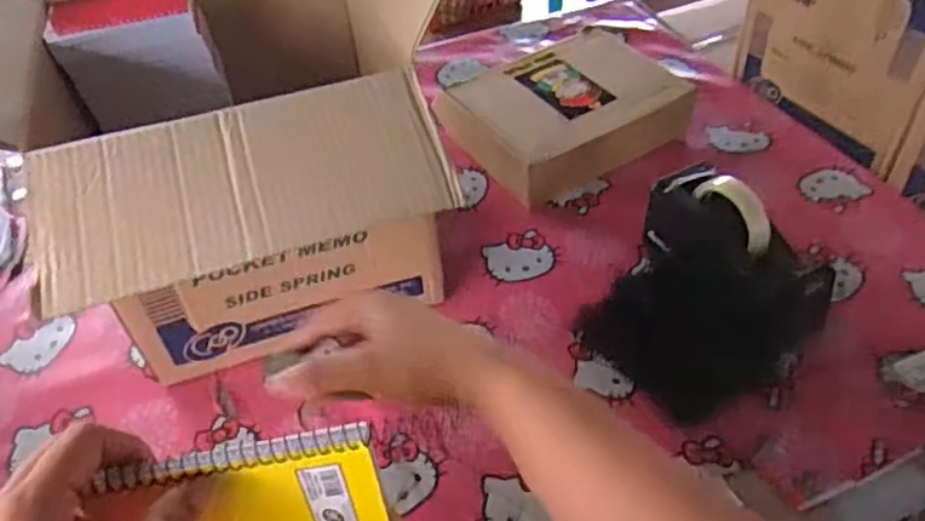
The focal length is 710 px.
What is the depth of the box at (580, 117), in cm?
96.1
